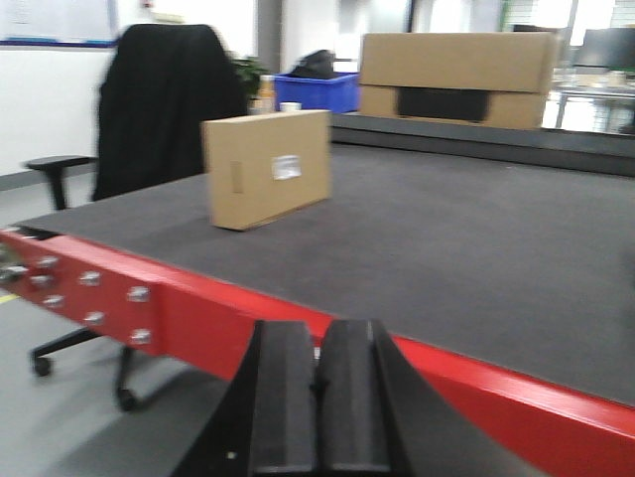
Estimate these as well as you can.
Camera distance of the spot at pixel [100, 290]? 56.9 cm
How far away from the viewer does the spot at pixel [318, 441] sit? 8.1 cm
Quick one: the larger cardboard box nearer the lens than the spot at pixel [517, 408]? Answer yes or no. no
